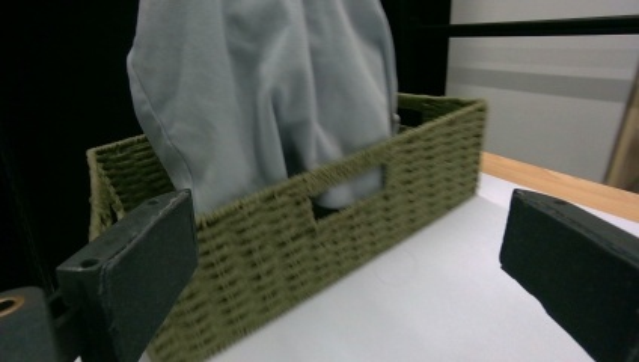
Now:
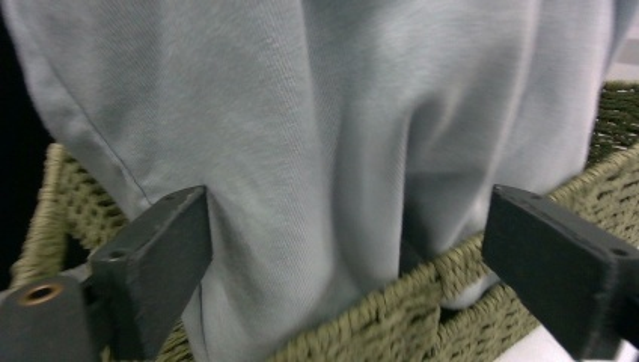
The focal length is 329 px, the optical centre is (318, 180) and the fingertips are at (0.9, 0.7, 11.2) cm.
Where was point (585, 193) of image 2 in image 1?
[389, 148]
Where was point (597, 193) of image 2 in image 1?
[399, 149]
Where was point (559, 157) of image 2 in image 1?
[365, 122]
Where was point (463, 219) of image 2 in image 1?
[313, 144]
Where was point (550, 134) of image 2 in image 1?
[352, 109]
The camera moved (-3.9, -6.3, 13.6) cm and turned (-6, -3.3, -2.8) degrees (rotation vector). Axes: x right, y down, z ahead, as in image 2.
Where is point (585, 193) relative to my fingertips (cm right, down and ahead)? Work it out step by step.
Match in image 1: (389, 148)
Lens distortion: small
Corrected for the turn = (389, 148) rotated by (6, 3.3, 2.8) degrees = (413, 116)
Parallax in x = 413 - 585 = -172 px
Pixels from centre = 413 - 318 = 95 px
Depth = (focal length · move right - pixels from centre · move ahead) / parallax = (329 · (-3.9) - 95 · 13.6) / (-172) = (-1283.1 - 1292) / (-172) = -2575.1 / (-172) = 15.0 cm
Right of the camera = (x - centre x) · depth / focal length = (585 - 318) · 15.0 / 329 = 12.2 cm
Down from the camera = (y - centre y) · depth / focal length = (193 - 180) · 15.0 / 329 = 0.6 cm
Offset = (right, down, depth) - fingertips = (12.2, 0.6, 15.0) - (0.9, 0.7, 11.2) = (11.3, -0.1, 3.8) cm
Would closing now pinch that exact spot? no
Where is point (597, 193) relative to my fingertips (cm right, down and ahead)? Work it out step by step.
Match in image 1: (399, 149)
Lens distortion: small
Corrected for the turn = (399, 149) rotated by (6, 3.3, 2.8) degrees = (423, 118)
Parallax in x = 423 - 597 = -174 px
Pixels from centre = 423 - 318 = 105 px
Depth = (focal length · move right - pixels from centre · move ahead) / parallax = (329 · (-3.9) - 105 · 13.6) / (-174) = (-1283.1 - 1428) / (-174) = -2711.1 / (-174) = 15.6 cm
Right of the camera ≈ 13.4 cm
Down from the camera ≈ 0.6 cm
Offset = (right, down, depth) - fingertips = (13.4, 0.6, 15.6) - (0.9, 0.7, 11.2) = (12.5, -0.1, 4.4) cm
Would closing now pinch that exact spot? no
